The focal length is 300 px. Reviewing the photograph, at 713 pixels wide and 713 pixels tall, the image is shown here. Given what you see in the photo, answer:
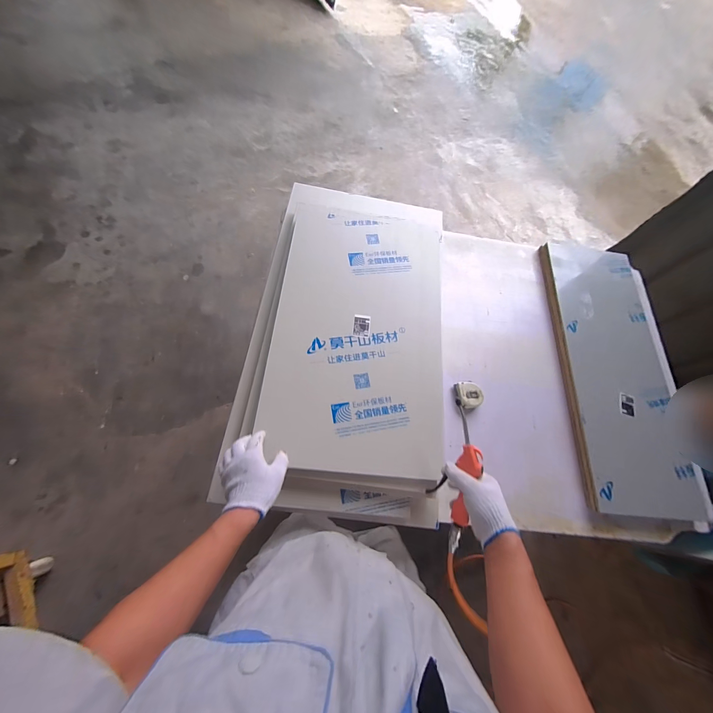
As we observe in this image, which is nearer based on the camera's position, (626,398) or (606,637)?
(626,398)

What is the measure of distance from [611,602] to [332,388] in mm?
1473

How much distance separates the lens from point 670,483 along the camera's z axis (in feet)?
2.30

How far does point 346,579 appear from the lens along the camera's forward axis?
1.144ft

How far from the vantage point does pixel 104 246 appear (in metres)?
1.72

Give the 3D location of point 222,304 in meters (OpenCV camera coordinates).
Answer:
(-0.717, -0.276, 1.606)

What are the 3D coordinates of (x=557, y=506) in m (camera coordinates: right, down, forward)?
(0.472, 0.352, 0.706)

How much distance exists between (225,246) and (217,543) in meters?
1.69

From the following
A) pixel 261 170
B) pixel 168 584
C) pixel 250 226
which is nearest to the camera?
pixel 168 584

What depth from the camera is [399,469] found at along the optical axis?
618 millimetres

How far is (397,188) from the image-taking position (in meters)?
2.00

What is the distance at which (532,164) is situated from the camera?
6.741ft

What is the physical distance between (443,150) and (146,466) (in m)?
2.58

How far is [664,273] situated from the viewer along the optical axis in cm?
122.3

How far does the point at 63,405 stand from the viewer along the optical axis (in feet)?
4.49

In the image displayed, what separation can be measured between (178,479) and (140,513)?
18.2cm

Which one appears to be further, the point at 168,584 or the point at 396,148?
the point at 396,148

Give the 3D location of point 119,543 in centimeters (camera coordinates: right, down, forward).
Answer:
(-93.5, 73.7, 118.6)

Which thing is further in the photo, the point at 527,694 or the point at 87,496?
the point at 87,496

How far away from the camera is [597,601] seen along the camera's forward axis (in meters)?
1.19

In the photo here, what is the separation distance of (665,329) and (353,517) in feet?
4.88

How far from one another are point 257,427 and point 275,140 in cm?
220.6

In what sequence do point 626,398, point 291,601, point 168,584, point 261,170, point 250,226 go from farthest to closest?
1. point 261,170
2. point 250,226
3. point 626,398
4. point 168,584
5. point 291,601
